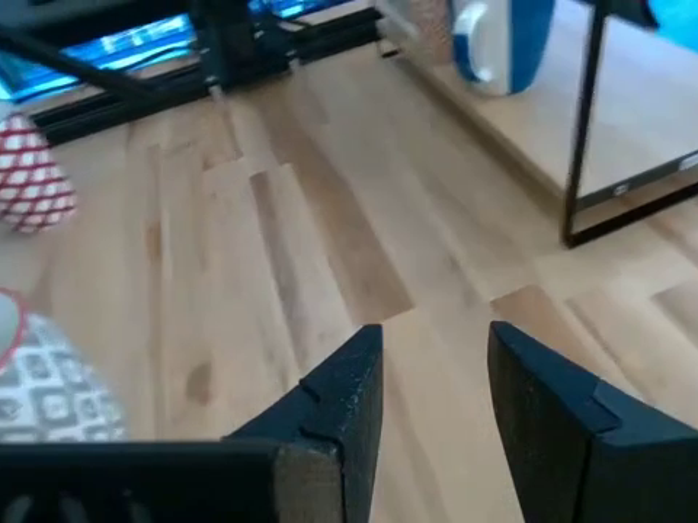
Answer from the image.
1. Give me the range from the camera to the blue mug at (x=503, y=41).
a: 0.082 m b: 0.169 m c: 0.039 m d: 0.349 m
d: 0.349 m
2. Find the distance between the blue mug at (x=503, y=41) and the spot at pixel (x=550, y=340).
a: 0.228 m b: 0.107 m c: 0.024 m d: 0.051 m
a: 0.228 m
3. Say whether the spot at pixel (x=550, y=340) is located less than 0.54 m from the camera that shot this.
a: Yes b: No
a: Yes
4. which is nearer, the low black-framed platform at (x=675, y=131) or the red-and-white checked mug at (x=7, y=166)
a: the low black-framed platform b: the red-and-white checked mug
a: the low black-framed platform
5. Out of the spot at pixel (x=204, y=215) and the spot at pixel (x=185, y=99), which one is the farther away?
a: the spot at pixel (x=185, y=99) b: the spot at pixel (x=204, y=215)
a: the spot at pixel (x=185, y=99)
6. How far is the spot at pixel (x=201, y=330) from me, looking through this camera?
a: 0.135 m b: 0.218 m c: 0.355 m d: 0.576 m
c: 0.355 m
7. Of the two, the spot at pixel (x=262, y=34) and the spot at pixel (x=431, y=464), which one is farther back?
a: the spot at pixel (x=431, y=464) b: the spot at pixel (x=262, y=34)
b: the spot at pixel (x=262, y=34)
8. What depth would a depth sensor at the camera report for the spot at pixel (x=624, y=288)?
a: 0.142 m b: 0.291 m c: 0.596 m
b: 0.291 m
